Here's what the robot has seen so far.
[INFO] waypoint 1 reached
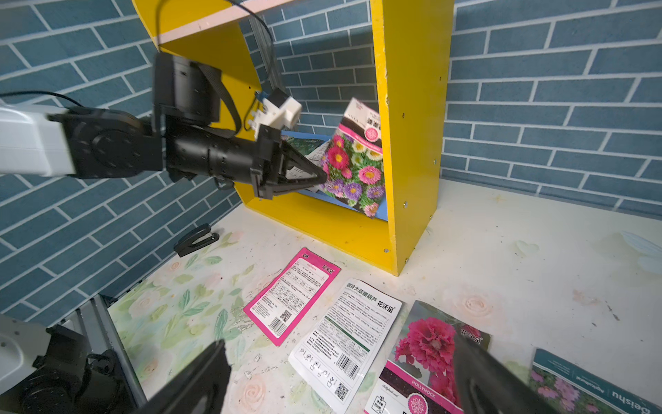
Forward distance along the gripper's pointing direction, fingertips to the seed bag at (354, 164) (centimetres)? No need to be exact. 30
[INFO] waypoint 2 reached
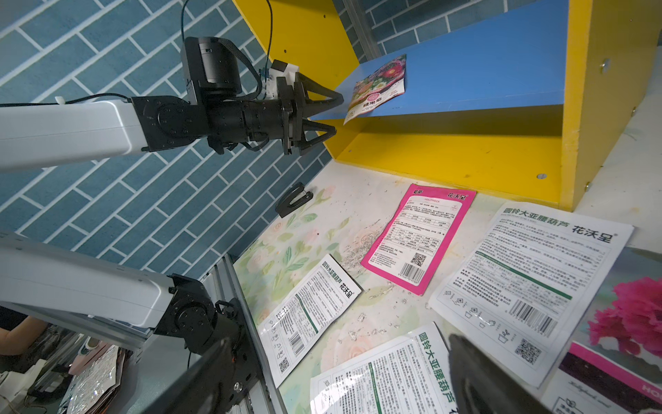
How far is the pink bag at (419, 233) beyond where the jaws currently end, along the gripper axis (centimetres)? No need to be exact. 25
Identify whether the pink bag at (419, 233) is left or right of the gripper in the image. right
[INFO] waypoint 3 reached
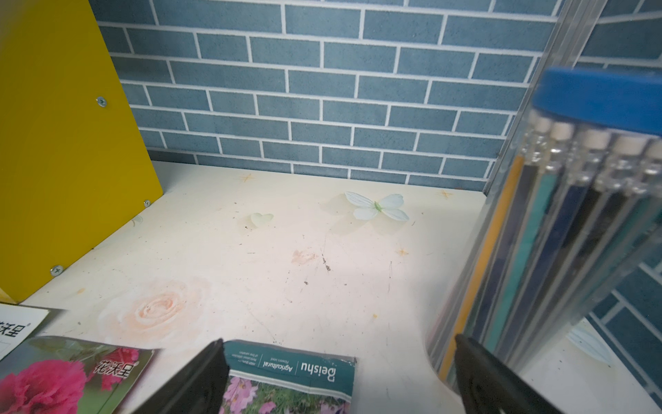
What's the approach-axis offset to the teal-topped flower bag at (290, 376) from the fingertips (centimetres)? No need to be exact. 5
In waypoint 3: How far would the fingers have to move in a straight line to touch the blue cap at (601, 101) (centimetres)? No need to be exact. 13
